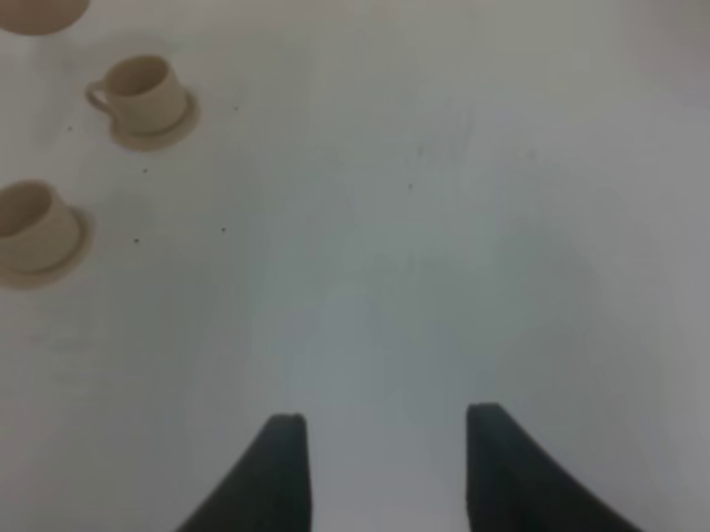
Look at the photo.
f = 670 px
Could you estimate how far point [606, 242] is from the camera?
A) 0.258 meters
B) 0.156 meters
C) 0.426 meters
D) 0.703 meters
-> C
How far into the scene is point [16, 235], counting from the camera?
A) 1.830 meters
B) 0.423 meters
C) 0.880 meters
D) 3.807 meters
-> B
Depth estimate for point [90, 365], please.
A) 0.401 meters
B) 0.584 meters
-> A
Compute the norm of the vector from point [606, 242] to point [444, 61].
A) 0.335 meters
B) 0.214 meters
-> B
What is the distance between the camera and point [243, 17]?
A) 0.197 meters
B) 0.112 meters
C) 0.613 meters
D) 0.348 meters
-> C
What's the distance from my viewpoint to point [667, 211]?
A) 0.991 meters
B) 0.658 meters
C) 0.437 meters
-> C
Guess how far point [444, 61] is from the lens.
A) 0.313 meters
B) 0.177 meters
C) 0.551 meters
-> C
